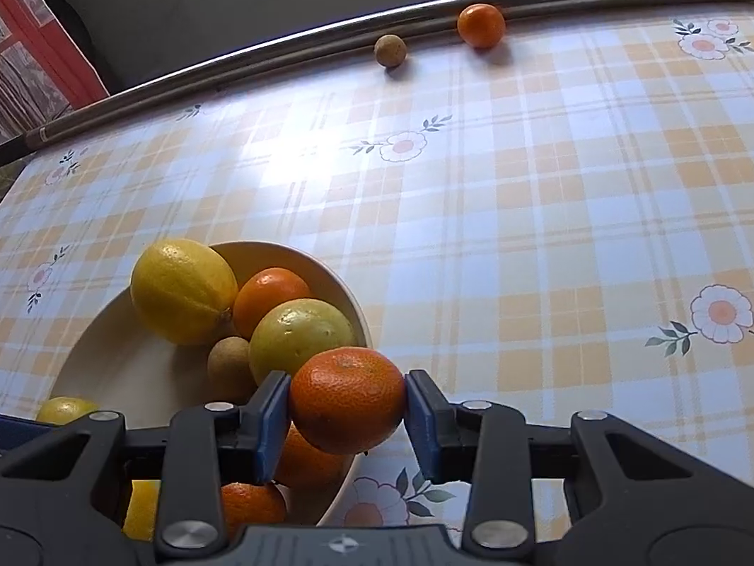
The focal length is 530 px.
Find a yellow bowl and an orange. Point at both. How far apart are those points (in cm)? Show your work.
Yellow bowl: at (117, 365), depth ≈ 29.2 cm
Orange: at (349, 393), depth ≈ 13.0 cm
Gap in the image plane ≈ 14.0 cm
Depth gap = 29.2 - 13.0 = 16.2 cm
Straight-line distance = √(gap in the image plane² + depth gap²) = √(14.0² + 16.2²) = 21.4 cm
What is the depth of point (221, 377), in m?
0.238
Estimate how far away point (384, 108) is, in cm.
37.6
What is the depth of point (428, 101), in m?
0.362
